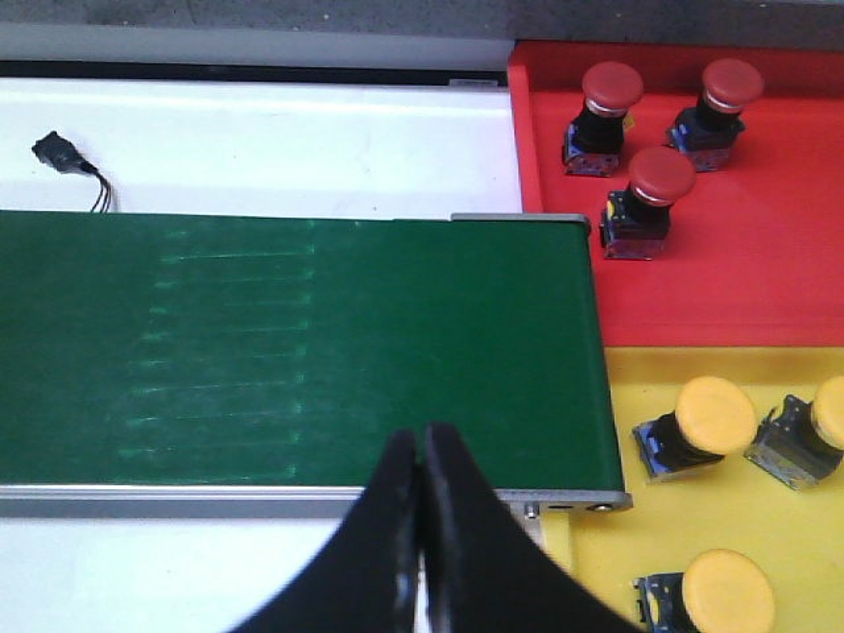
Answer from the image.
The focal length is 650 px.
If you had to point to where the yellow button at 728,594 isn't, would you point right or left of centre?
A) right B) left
B)
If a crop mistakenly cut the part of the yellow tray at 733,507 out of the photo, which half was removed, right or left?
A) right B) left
A)
